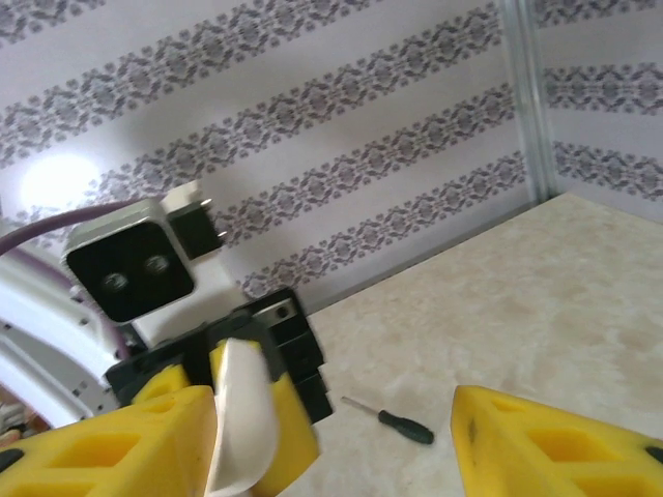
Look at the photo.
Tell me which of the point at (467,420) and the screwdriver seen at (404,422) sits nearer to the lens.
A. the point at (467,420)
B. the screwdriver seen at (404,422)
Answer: A.
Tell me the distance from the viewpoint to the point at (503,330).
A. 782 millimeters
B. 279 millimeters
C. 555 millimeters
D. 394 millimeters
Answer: C.
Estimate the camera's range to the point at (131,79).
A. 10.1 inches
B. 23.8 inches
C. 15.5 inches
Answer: B.
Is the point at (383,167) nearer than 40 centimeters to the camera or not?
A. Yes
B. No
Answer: B.
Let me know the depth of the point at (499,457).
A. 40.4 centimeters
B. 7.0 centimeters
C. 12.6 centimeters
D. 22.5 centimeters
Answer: B.
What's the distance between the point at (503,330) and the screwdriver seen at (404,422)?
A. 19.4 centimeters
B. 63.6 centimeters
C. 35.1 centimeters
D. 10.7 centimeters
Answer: A.
